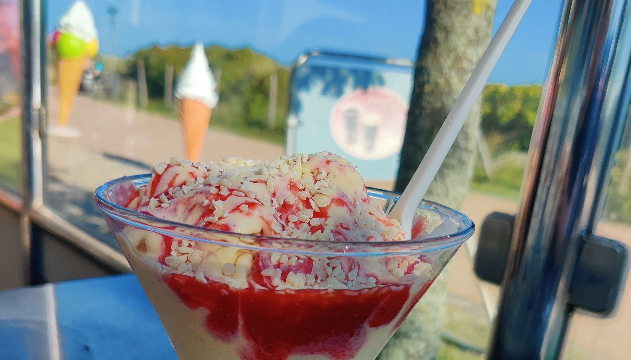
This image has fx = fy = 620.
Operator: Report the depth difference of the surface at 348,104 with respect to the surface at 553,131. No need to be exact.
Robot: Roughly 2.3 m.
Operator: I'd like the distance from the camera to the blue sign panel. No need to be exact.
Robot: Roughly 4.2 m.
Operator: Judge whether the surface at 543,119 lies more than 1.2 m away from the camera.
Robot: Yep.
